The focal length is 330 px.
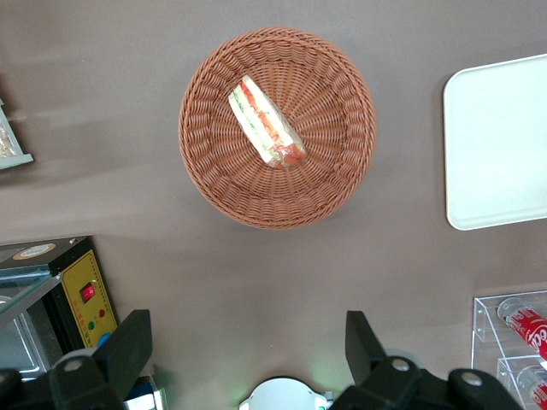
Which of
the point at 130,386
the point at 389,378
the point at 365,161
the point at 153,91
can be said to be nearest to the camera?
the point at 389,378

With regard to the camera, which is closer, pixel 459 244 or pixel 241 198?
pixel 241 198

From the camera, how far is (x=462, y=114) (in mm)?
527

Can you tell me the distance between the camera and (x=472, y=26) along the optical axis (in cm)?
49.2

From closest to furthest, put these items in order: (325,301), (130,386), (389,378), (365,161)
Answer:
(389,378) → (130,386) → (365,161) → (325,301)

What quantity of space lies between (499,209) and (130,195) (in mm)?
648

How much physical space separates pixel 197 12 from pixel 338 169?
0.323 meters

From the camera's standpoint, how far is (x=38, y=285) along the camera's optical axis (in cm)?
48.0

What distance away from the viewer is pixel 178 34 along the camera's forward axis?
0.507 metres

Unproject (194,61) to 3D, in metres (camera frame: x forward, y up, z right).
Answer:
(0.518, 0.232, -0.128)

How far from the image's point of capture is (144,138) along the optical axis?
21.88 inches

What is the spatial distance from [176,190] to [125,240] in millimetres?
143

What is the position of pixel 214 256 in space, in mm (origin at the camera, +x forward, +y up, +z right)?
(617, -88, -113)

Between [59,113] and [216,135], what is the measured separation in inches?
10.50

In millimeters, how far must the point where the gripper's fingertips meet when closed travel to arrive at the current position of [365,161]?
388

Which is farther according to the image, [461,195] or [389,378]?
[461,195]

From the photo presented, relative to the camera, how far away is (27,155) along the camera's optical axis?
0.557 m

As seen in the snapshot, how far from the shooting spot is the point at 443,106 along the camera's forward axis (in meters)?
0.525

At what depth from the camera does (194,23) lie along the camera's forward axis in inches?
19.75

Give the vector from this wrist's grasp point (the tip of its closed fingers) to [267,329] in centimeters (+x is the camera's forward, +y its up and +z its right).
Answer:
(49.8, -18.7, -0.4)

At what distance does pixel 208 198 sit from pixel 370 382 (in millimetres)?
458

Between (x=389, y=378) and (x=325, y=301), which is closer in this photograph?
(x=389, y=378)

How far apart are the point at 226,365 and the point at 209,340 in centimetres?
6.9

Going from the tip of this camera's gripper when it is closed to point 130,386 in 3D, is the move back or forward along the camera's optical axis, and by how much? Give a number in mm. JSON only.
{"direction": "back", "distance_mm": 36}

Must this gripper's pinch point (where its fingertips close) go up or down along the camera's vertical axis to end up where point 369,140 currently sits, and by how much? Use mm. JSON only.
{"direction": "up", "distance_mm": 155}

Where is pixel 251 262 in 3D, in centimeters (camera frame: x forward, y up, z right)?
(61.8, -9.9, -4.5)

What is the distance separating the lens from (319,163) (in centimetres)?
54.6
